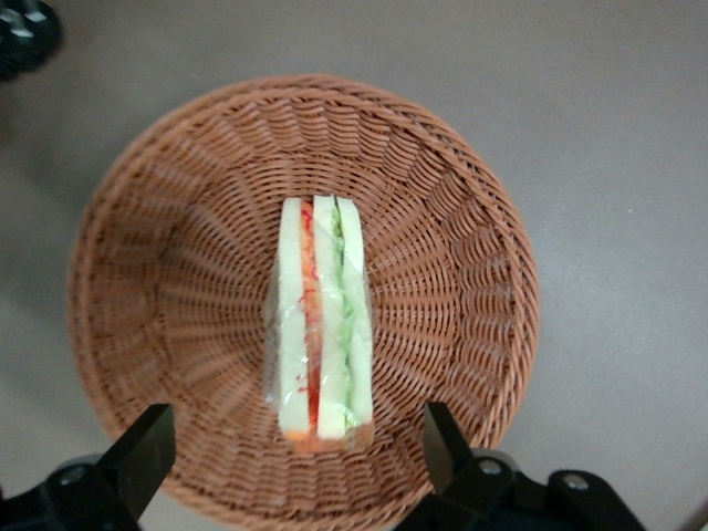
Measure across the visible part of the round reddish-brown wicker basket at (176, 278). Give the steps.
True size ≈ 28.6 cm
Opposite edges: (70, 302), (538, 302)
Size in pixels = 538 − 70 = 468 px
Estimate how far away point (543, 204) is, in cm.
30.5
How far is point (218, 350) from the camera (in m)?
0.307
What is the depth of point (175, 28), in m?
0.295
